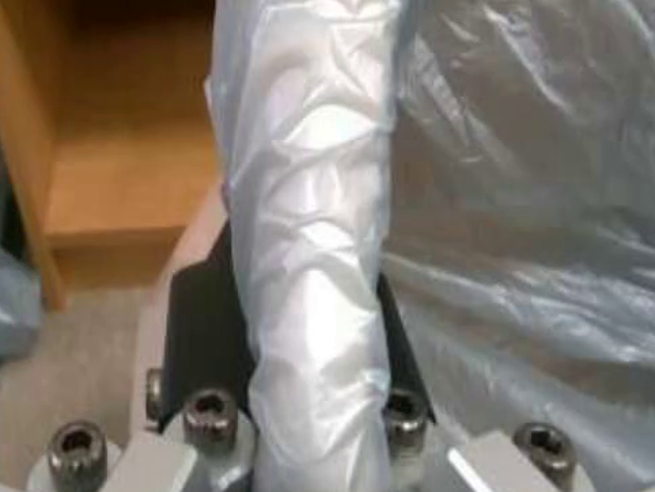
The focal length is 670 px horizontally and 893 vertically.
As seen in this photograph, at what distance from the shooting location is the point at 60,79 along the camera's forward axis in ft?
1.712

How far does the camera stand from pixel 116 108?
0.532 meters

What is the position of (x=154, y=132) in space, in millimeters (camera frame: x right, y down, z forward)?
(-140, -69, 522)

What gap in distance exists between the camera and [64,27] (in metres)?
0.534

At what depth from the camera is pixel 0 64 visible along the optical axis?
37.8cm

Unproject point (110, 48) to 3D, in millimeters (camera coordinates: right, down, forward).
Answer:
(-193, -133, 569)

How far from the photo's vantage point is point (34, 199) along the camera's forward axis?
44.2 centimetres

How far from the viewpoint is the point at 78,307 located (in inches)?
19.97

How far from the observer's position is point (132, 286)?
518 millimetres

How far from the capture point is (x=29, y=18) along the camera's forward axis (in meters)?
0.434

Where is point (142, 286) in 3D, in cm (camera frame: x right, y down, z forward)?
(-15.0, 2.4, 52.2)

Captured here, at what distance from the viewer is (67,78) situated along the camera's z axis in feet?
1.780
